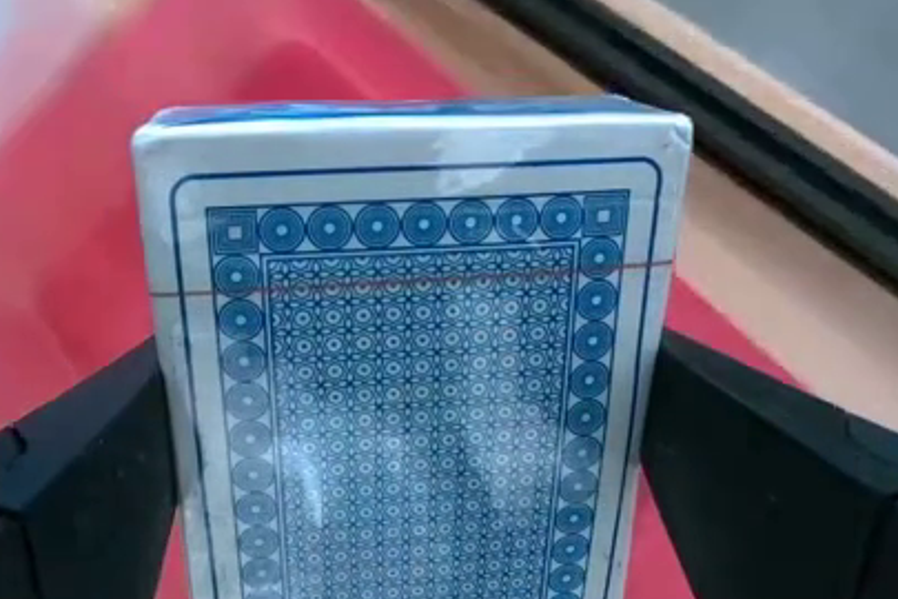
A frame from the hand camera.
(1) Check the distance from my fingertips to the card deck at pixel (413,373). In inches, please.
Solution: 0.7 in from the fingertips.
